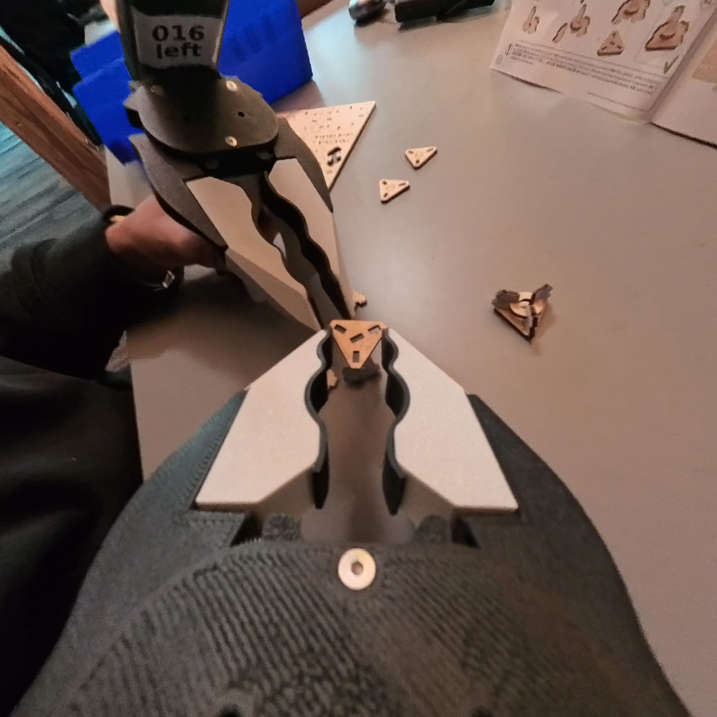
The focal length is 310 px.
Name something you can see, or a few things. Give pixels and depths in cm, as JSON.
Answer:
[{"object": "grey counter", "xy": [506, 238], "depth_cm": 21.5}, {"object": "dark sleeve", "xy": [60, 278], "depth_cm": 24.2}, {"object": "small wooden triangle plate", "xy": [356, 342], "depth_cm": 15.3}, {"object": "large triangular wooden sheet", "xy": [338, 135], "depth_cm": 33.6}, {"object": "printed instruction sheet", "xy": [594, 52], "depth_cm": 24.5}]

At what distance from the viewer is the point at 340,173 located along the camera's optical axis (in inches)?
12.09

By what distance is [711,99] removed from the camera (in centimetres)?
19.8

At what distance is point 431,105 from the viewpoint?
12.62 inches

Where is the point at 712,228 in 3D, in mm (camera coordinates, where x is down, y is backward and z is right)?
(-76, -179, 208)

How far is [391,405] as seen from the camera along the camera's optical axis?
0.112m

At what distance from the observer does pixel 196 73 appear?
171mm

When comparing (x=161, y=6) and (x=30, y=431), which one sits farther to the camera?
(x=30, y=431)

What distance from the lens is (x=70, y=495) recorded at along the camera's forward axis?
17.9 centimetres

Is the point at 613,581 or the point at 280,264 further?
the point at 280,264

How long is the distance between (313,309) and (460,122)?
0.874 ft

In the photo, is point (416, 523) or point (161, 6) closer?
point (416, 523)

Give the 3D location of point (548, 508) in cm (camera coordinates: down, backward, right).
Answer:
(3.1, -6.3, 3.9)

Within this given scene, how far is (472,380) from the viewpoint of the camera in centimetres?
17.5

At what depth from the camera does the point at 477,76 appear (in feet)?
1.059

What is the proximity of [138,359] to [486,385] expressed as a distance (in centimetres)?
27.1

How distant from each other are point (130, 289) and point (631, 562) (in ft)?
1.181

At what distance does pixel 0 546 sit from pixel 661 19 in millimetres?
502
